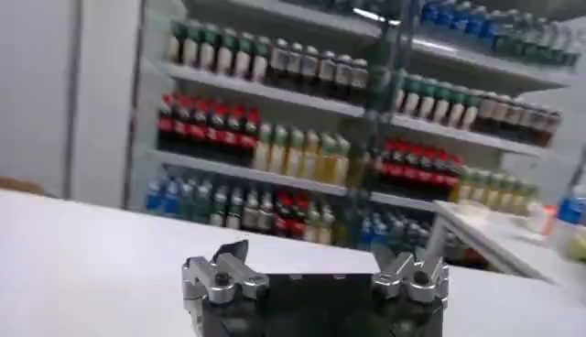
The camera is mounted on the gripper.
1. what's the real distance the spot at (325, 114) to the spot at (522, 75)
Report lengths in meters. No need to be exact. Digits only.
1.0
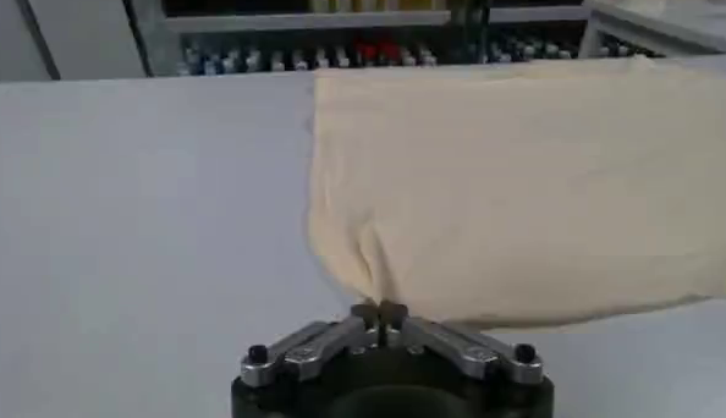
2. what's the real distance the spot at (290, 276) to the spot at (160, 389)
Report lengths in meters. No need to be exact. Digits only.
0.1
